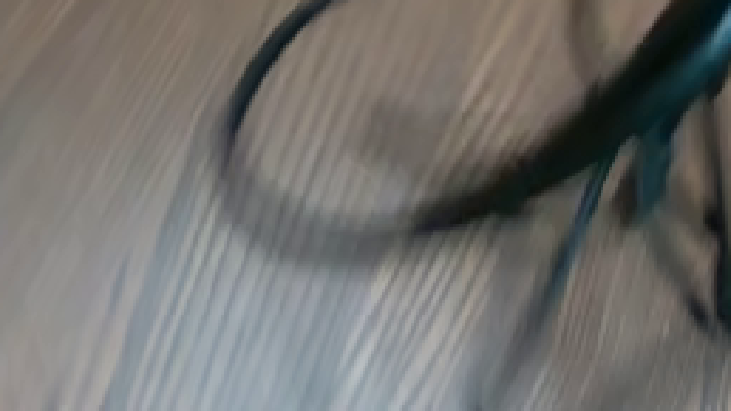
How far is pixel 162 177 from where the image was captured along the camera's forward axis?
1.571 feet

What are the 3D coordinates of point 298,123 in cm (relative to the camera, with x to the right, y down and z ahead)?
(-3.5, -4.4, 49.0)

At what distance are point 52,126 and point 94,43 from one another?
0.052 m

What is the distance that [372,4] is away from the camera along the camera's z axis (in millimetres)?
515

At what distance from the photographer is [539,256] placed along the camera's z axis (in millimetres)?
467

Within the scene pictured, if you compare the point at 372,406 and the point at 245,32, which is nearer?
the point at 372,406

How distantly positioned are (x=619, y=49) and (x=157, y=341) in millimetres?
292

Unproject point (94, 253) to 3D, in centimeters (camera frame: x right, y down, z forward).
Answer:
(-13.5, 2.4, 46.4)

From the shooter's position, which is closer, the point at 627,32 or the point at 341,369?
the point at 341,369

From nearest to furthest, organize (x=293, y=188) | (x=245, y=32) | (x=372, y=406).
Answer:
(x=372, y=406) → (x=293, y=188) → (x=245, y=32)

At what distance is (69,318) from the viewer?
453 millimetres

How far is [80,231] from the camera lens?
46.8 centimetres

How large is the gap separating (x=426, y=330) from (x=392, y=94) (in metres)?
0.129

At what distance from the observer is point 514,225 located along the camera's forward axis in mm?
472

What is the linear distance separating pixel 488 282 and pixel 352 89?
12.7 centimetres

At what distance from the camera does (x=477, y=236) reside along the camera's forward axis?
47.0 cm

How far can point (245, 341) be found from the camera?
0.451m

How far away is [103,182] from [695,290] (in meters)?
0.307

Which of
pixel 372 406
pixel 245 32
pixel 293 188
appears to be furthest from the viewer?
pixel 245 32

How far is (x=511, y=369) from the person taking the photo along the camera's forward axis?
0.448 meters

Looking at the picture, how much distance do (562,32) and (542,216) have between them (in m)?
0.110

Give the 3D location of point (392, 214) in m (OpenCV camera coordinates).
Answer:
(0.014, 0.004, 0.474)

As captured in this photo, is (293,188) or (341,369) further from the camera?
(293,188)
